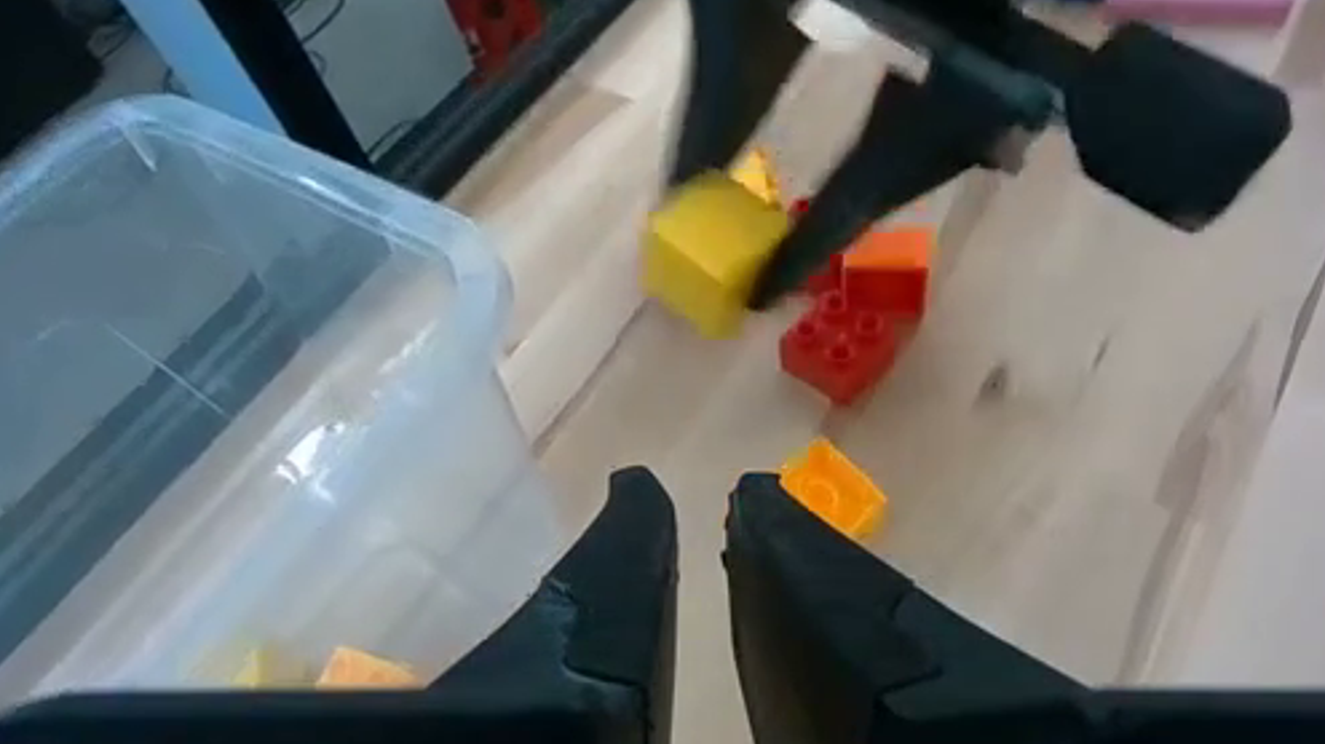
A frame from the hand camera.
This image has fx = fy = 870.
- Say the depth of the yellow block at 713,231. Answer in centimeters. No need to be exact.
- 23 centimeters
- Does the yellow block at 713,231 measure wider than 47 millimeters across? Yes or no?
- no
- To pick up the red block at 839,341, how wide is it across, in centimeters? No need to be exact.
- 4 centimeters
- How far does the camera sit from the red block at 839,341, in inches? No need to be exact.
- 13 inches
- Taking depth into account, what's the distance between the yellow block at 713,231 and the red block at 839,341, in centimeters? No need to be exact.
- 11 centimeters
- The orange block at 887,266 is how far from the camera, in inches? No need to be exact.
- 13 inches
